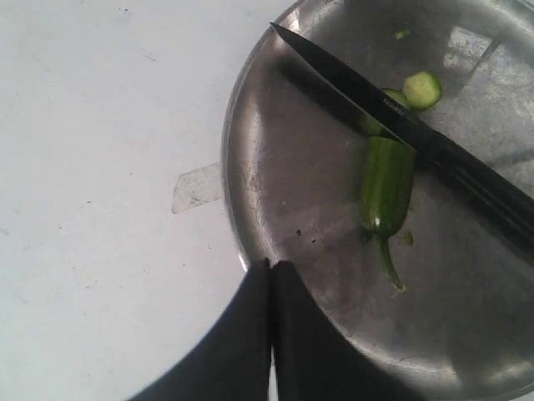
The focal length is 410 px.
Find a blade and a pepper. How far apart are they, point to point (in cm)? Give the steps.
Blade: at (409, 129), depth ≈ 24.5 cm
Pepper: at (390, 163), depth ≈ 23.2 cm
Offset across the image ≈ 2.6 cm
Depth offset = 24.5 - 23.2 = 1.3 cm
Total distance = sqrt(offset across the image^2 + depth offset^2) = sqrt(2.6^2 + 1.3^2) = 2.9 cm
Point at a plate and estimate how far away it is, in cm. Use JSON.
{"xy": [455, 336], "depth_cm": 23.6}
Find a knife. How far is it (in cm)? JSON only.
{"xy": [509, 208], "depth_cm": 24.6}
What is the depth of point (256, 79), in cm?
24.7
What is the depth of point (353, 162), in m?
0.25
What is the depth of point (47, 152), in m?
0.23
